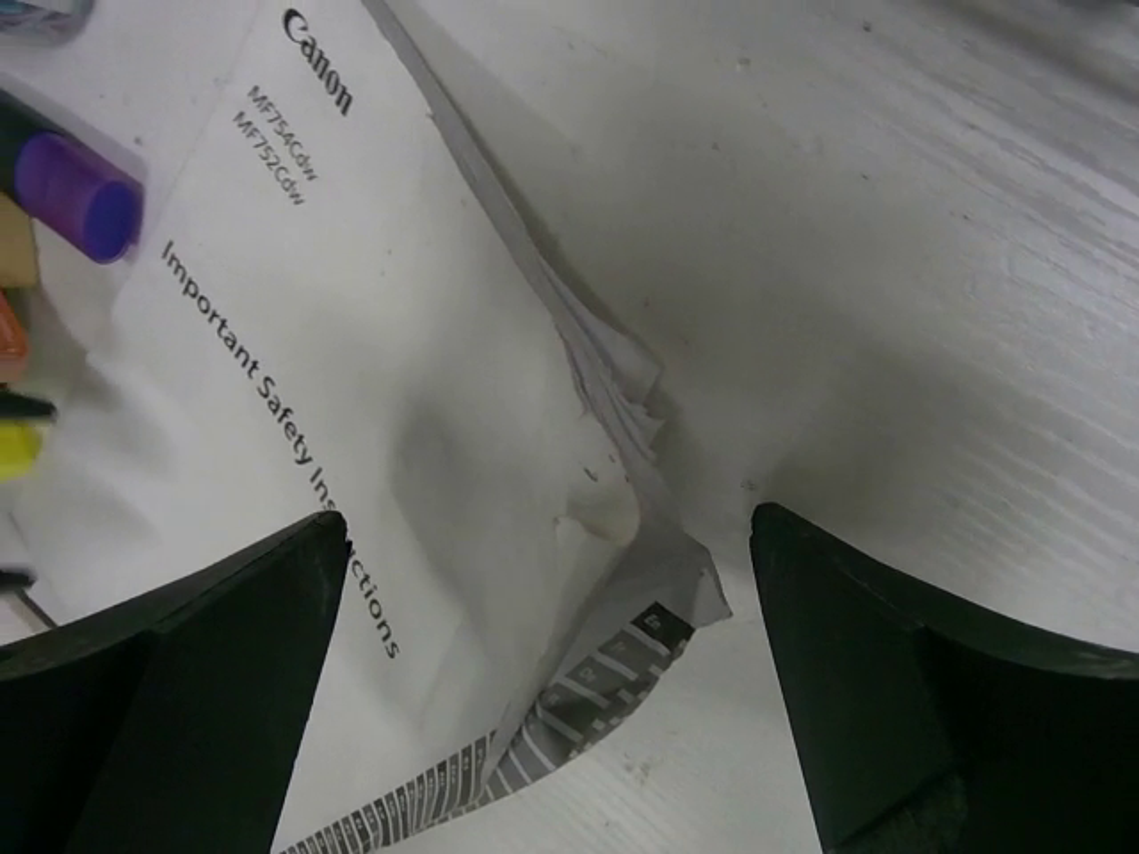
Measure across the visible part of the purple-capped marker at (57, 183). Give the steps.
True span ≈ 2.6 cm
Edge pixels: (34, 216), (84, 145)
Span in pixels = √((84 - 34)² + (216 - 145)²) = 87 px
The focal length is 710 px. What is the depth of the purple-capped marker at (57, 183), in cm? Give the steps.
Distance from the camera = focal length · true span / span in pixels = 710 · 2.6 / 87 = 21.2 cm
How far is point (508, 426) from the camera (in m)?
0.165
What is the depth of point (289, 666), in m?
0.118
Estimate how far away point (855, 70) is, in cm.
12.1
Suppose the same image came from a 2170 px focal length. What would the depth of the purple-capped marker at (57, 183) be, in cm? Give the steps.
Distance from the camera = focal length · true span / span in pixels = 2170 · 2.6 / 87 = 64.9 cm
